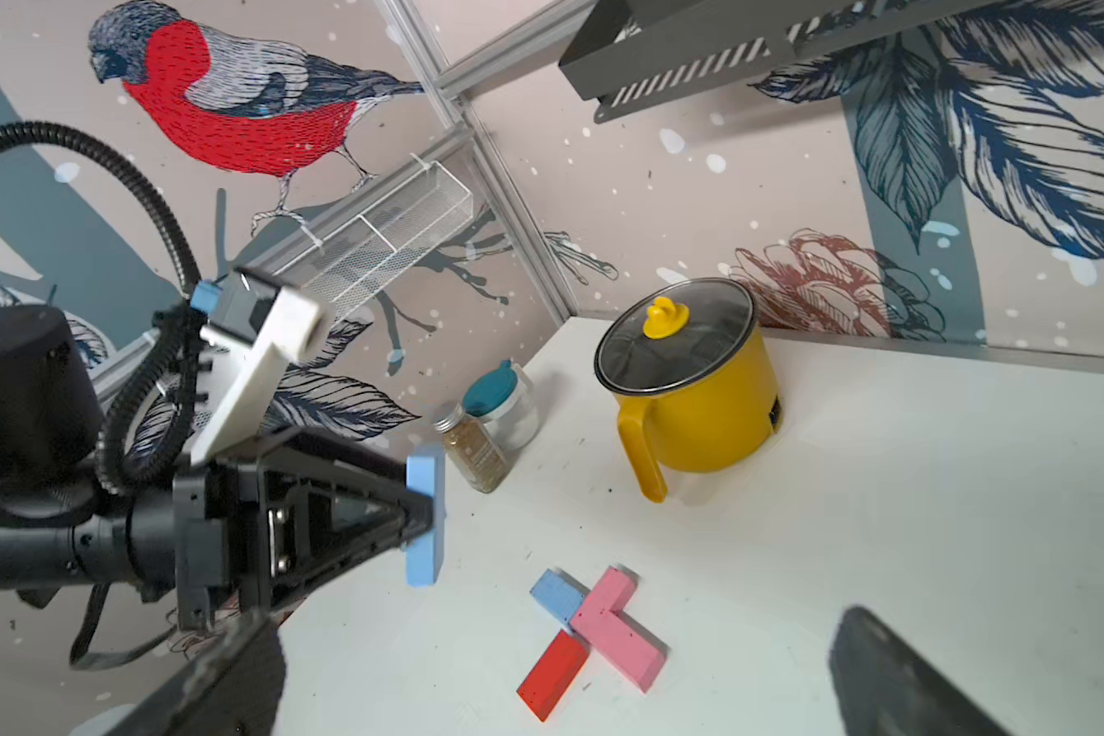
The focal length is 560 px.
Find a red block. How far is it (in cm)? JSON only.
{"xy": [556, 668], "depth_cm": 47.0}
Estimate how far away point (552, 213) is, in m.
0.91
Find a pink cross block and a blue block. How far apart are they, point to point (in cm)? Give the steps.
Pink cross block: pixel (612, 637), depth ~ 46.6 cm
Blue block: pixel (425, 465), depth ~ 27.5 cm
Difference in the image plane ~ 21.3 cm
Depth difference = 46.6 - 27.5 = 19.1 cm
Straight-line distance = sqrt(difference in the image plane**2 + depth difference**2) = sqrt(21.3**2 + 19.1**2) = 28.6 cm
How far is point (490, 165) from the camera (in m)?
0.91
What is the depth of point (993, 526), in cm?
40.4
